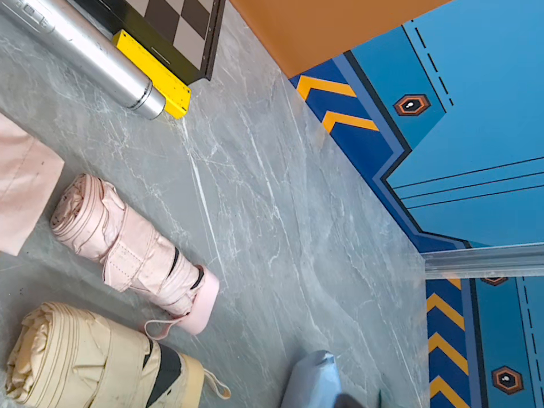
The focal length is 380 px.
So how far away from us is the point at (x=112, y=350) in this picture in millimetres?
228 mm.
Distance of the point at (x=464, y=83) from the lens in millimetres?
630 mm.
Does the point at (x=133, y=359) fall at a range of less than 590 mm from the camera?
Yes.
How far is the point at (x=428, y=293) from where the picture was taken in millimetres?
1007 mm.
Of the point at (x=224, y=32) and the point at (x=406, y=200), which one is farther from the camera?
The point at (x=406, y=200).
